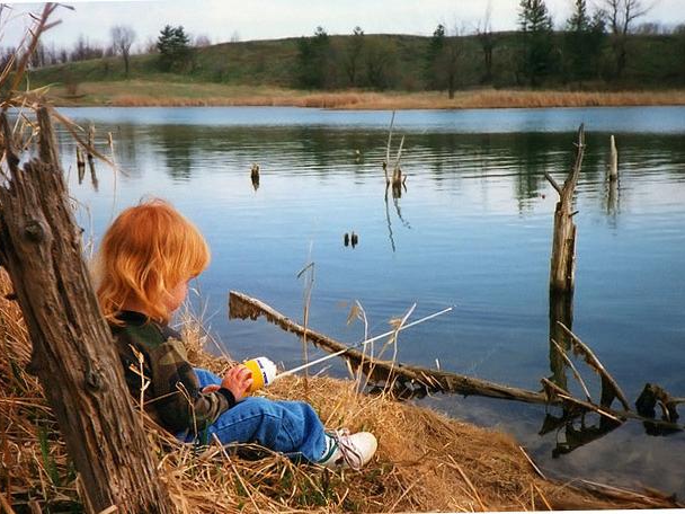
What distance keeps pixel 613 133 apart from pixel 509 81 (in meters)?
0.52

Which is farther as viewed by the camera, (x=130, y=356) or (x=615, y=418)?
(x=615, y=418)

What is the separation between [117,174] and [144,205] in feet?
2.43

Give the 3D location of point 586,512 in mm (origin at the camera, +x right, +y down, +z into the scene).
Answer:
(730, 763, 2534)

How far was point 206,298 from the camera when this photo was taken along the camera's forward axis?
351cm

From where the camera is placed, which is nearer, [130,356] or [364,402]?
[130,356]

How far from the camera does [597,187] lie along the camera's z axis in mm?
4471

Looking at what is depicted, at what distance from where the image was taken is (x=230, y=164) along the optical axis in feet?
10.2

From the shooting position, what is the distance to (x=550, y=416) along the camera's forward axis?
3.90m

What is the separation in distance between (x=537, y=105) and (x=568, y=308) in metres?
1.34

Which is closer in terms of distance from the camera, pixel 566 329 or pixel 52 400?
pixel 52 400

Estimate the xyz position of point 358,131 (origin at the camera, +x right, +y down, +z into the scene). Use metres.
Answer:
(0.07, -0.50, 3.39)

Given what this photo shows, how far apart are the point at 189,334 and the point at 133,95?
0.97 meters

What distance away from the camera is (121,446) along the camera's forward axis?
1.84 meters

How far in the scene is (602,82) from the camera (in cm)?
290

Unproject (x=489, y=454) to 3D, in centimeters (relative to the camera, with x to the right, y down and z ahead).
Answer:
(60, 81, 347)

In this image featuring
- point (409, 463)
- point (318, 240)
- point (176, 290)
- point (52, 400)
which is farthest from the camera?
point (318, 240)

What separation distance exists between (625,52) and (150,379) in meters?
1.86

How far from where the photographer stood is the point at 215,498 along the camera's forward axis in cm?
223

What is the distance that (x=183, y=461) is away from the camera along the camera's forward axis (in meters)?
2.22

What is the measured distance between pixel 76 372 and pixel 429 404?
2.42 meters

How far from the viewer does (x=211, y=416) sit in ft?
7.30

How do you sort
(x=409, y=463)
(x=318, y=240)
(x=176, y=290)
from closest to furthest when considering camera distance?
(x=176, y=290) < (x=409, y=463) < (x=318, y=240)
